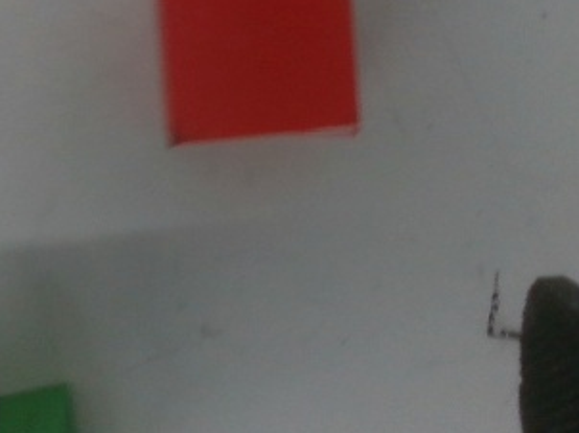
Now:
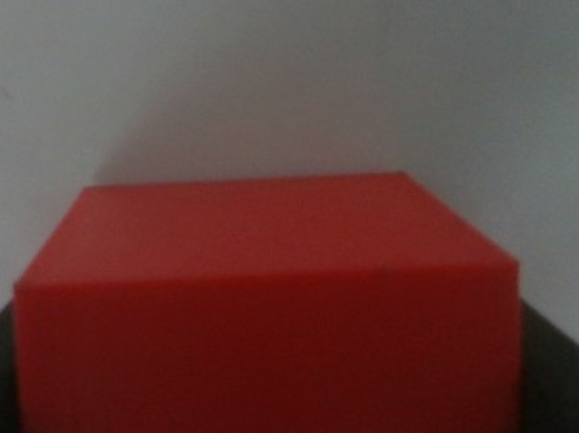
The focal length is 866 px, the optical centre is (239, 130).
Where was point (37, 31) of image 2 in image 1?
out of view
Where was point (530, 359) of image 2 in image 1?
on the gripper
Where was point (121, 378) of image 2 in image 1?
[213, 3]
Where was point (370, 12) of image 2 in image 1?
out of view
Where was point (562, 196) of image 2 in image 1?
out of view
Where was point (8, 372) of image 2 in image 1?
on the gripper
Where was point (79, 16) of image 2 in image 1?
out of view
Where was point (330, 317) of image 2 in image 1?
out of view
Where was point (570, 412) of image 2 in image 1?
on the gripper
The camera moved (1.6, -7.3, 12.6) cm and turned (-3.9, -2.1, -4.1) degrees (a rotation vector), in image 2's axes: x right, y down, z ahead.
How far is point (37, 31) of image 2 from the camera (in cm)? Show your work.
Match in image 1: out of view, so can't triangulate
Estimated depth ≈ 13.4 cm
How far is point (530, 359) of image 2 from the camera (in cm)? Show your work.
Match in image 1: it moves with the camera, so can't triangulate
Estimated depth ≈ 9.3 cm
